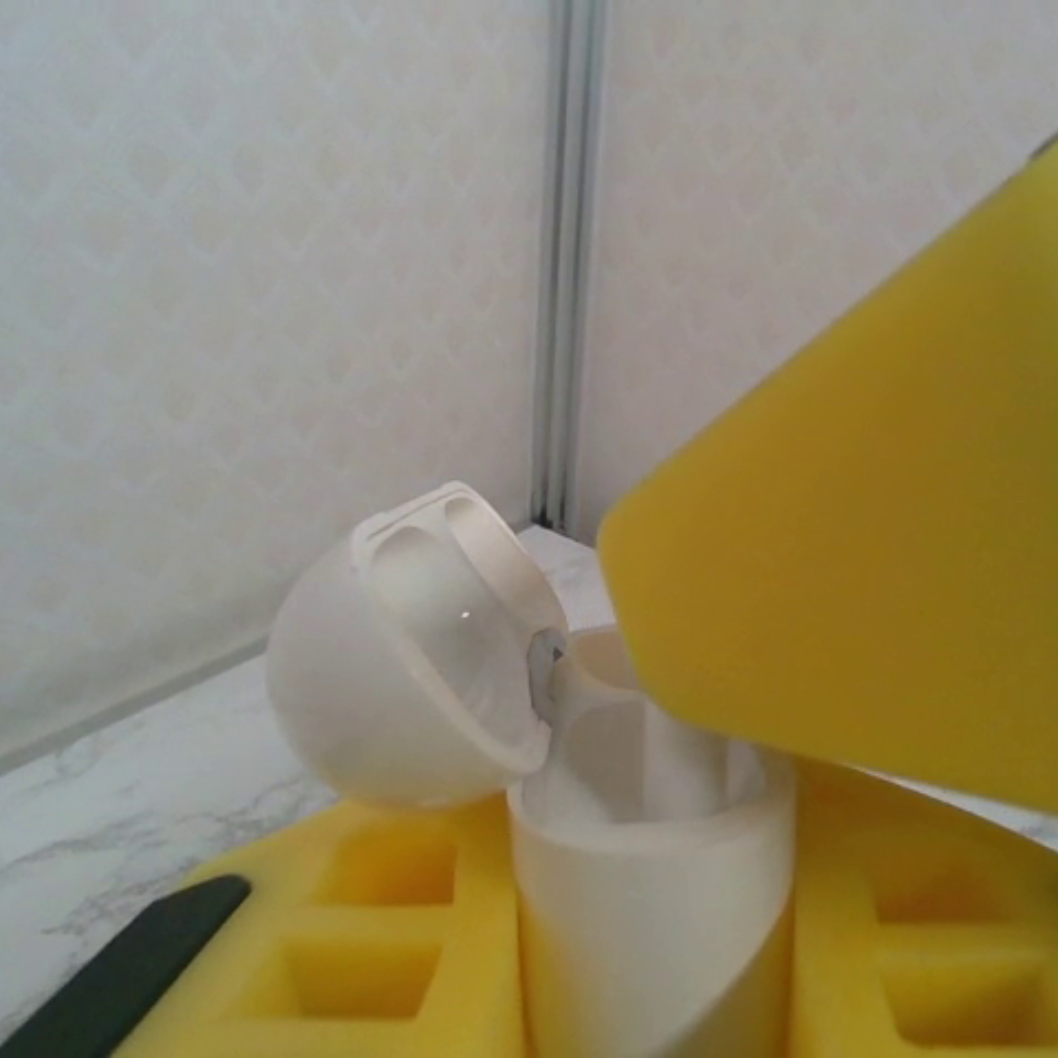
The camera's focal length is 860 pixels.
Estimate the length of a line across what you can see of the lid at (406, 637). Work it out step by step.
Physical size ≈ 2.1 cm
Edges: (352, 529), (485, 793)
Size in pixels = √((485 − 352)² + (793 − 529)²) = 296 px
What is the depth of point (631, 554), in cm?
5.7
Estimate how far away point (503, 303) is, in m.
0.786
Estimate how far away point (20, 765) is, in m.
0.519
